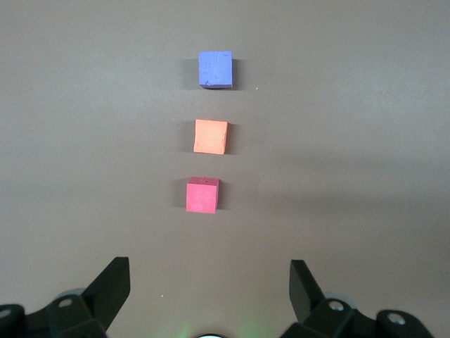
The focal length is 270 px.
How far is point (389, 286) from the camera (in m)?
0.633
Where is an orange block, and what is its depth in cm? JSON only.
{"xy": [211, 136], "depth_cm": 52.1}
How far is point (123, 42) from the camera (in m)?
0.548
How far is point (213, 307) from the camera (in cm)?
66.3
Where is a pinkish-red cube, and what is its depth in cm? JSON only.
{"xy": [202, 195], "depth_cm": 54.5}
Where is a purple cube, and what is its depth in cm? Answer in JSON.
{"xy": [216, 69], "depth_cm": 49.8}
